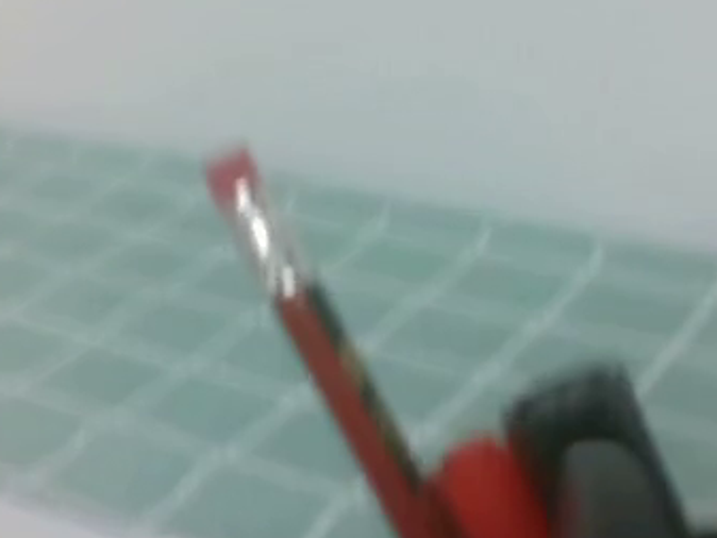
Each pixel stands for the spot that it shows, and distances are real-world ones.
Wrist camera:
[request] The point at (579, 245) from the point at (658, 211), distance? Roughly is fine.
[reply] approx. 0.03 m
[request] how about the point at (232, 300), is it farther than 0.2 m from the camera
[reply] yes
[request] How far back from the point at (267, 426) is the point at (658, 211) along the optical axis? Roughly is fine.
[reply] approx. 0.09 m
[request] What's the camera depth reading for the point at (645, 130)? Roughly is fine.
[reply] approx. 0.48 m
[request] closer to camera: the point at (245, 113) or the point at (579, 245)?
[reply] the point at (579, 245)
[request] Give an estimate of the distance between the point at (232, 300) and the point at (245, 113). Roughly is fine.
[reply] approx. 0.13 m
